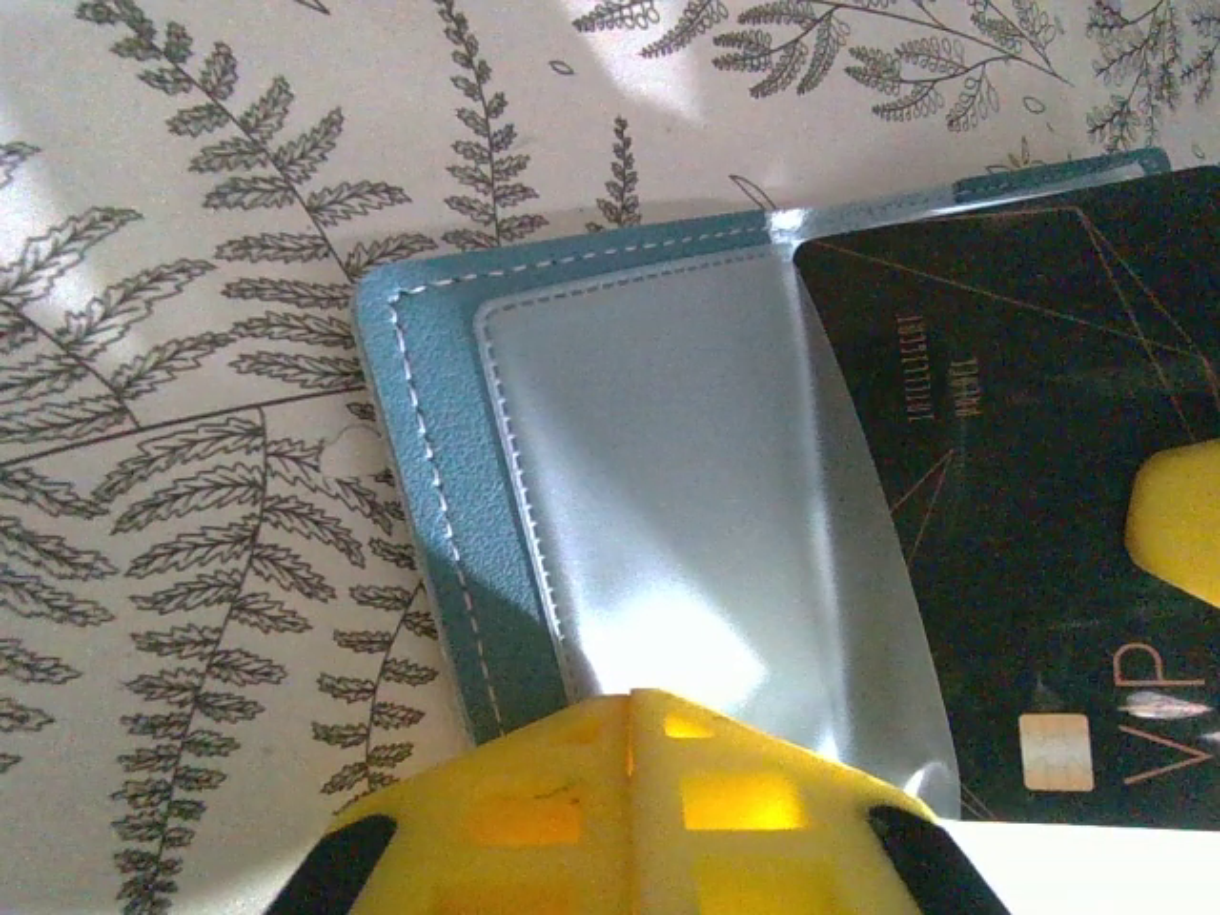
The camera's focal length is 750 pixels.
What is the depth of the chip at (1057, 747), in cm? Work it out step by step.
True size ≈ 1.1 cm
Edges: (1057, 713), (1057, 790)
Size in pixels = 790 - 713 = 77 px
Depth = focal length × true size / size in pixels = 750 × 1.1 / 77 = 10.7 cm
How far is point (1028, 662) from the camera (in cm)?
10.2
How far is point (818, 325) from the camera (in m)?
0.109
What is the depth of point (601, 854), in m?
0.058
